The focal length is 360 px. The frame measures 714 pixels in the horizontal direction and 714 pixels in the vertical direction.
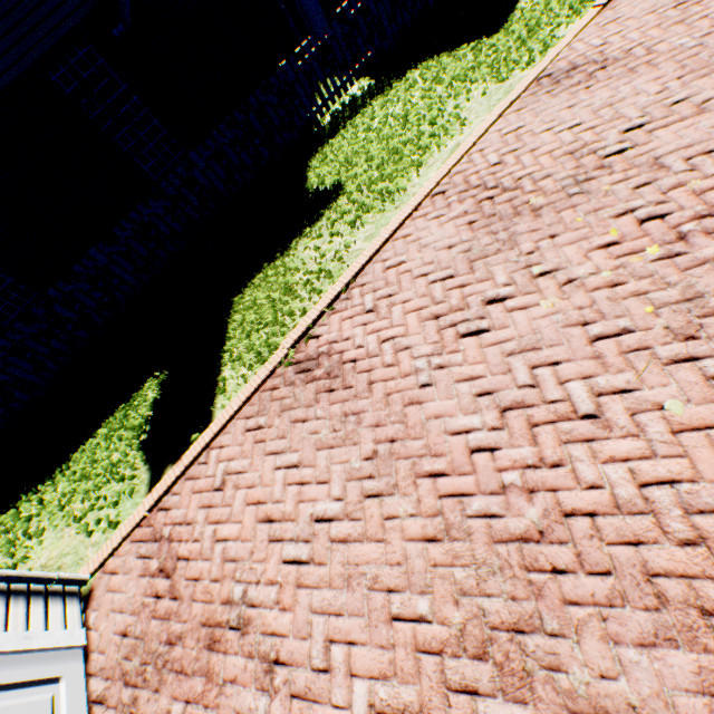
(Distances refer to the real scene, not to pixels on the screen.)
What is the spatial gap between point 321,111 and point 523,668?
964 cm

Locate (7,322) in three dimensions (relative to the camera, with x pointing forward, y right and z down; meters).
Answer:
(8.70, -8.52, -0.83)

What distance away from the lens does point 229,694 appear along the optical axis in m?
2.78

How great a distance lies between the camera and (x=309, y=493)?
339cm

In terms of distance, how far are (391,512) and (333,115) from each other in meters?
8.55

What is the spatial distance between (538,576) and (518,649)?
0.43m

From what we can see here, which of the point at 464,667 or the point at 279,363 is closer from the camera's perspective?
the point at 464,667

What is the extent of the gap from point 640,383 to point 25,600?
5.79 meters

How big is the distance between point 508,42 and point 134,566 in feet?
32.9

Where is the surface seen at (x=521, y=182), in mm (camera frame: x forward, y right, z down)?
(4328, 1995, -2117)

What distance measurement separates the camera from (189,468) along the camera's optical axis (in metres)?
4.30

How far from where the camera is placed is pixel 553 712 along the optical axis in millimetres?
1969

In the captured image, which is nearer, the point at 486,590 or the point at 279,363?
the point at 486,590

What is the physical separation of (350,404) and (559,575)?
2.18m

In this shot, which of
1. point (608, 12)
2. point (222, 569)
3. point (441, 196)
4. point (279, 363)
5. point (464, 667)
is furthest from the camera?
point (608, 12)

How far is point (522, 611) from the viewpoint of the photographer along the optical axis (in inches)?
88.5

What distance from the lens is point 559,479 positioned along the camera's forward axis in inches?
99.7

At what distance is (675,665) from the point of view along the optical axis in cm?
186

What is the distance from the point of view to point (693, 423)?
7.72ft

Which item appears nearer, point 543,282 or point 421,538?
point 421,538

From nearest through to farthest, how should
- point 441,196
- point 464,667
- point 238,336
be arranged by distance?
1. point 464,667
2. point 441,196
3. point 238,336

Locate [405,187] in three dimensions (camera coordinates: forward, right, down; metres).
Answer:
(5.36, 0.73, -2.54)

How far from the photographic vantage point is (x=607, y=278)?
3164 millimetres
